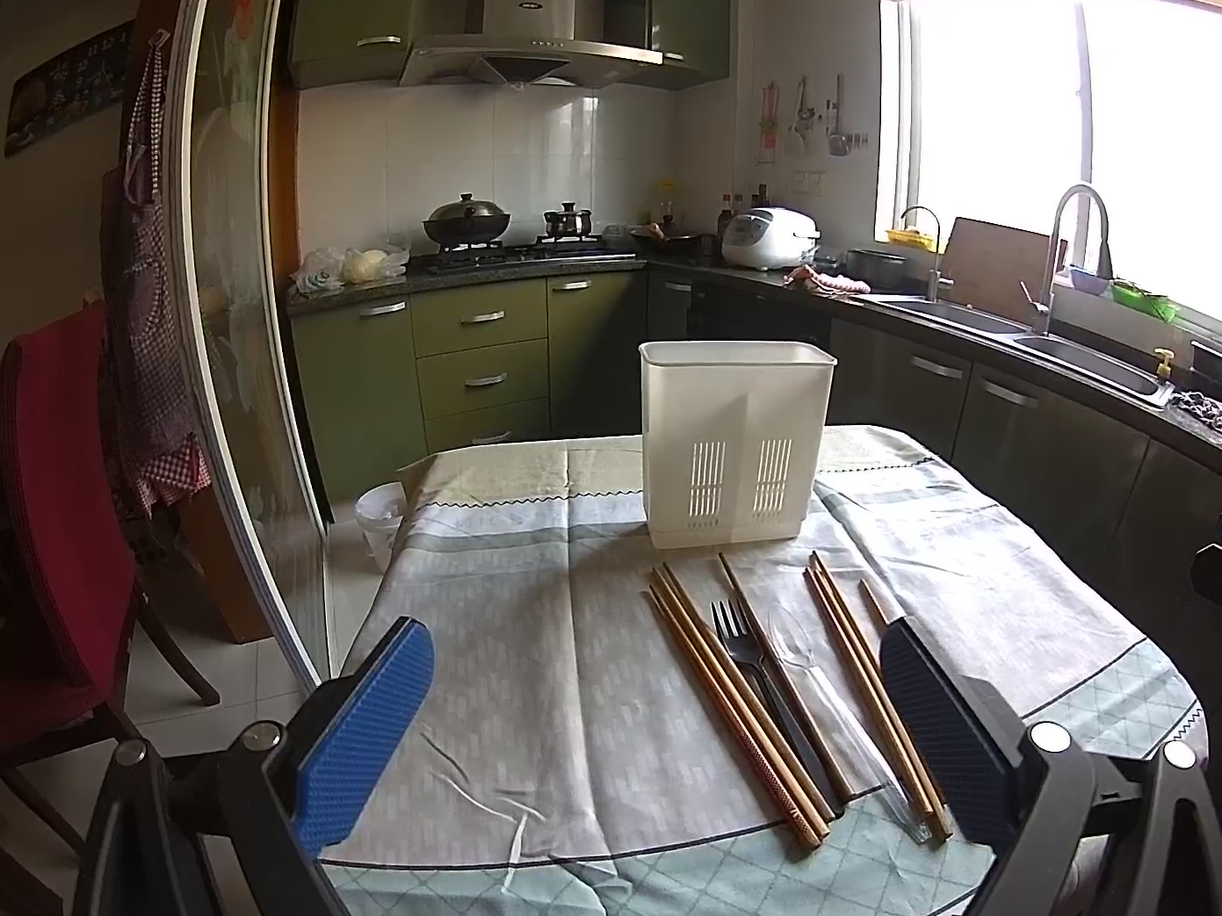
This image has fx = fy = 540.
(1) Camera-relative depth: does the black plastic fork at pixel <745, 649> move closer or farther to get to the rice cooker at pixel <764, 236>?
Solution: Farther.
(2) In camera depth, does carrying the rice cooker at pixel <764, 236> to the brown wooden chopstick at pixel <803, 717> take it farther from the lens or closer to the lens?
Solution: Closer.
(3) To get the brown wooden chopstick at pixel <803, 717> to the white bucket at pixel <730, 415>, which way does it have to go in the frame: down or up?
Solution: Up.
(4) Does sliding the rice cooker at pixel <764, 236> across to the white bucket at pixel <730, 415> bring it closer to the camera or take it farther from the camera?
Solution: Closer.
(5) Is the width of the white bucket at pixel <730, 415> under 82 millimeters? Reply YES or NO.
Solution: NO.
